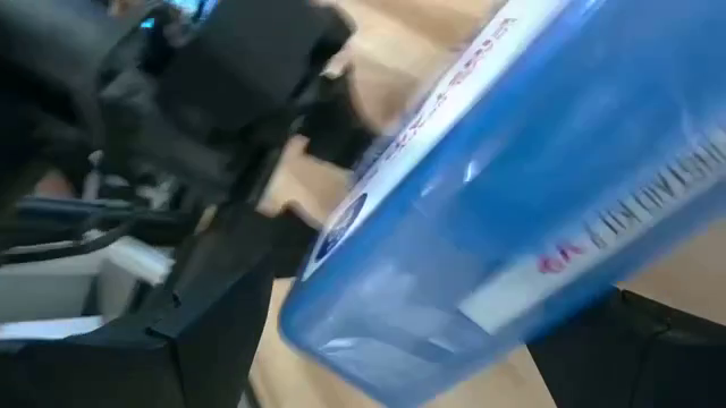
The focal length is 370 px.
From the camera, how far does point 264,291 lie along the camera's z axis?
97mm

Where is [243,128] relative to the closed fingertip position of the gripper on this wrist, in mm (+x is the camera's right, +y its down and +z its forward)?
(-55, -47, 31)

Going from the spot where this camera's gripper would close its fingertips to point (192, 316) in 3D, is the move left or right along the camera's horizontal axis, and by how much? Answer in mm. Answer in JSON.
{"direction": "left", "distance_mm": 40}

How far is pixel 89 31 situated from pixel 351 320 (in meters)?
0.13

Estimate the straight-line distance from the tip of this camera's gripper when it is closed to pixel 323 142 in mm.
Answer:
103

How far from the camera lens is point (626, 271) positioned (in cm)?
6.8

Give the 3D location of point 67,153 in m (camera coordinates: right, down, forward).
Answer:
(-0.113, -0.019, 0.140)

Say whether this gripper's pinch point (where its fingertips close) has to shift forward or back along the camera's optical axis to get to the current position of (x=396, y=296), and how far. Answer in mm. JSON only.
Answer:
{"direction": "back", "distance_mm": 32}

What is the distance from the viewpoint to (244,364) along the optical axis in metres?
0.09

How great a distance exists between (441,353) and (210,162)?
0.355 feet

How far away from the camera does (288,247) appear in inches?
6.04

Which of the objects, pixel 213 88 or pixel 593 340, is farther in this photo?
pixel 213 88

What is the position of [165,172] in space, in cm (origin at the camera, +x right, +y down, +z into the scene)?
(-7.6, -1.2, 14.2)

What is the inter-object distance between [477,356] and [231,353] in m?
0.05

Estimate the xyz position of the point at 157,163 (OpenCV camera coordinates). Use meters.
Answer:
(-0.077, -0.015, 0.139)

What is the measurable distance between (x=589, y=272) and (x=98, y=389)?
0.08m

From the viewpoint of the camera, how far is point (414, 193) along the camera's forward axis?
0.07m

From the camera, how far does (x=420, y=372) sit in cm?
8.6

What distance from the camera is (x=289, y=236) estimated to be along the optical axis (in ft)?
0.51

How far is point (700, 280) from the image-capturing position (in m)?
0.13

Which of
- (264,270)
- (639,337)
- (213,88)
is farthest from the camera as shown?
(213,88)

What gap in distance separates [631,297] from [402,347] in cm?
4.7

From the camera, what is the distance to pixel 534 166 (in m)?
0.06

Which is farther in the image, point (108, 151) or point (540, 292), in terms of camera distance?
point (108, 151)

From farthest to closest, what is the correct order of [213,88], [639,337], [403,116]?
[403,116] → [213,88] → [639,337]

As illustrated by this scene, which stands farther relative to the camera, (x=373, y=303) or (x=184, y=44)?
(x=184, y=44)

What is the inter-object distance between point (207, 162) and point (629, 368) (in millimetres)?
138
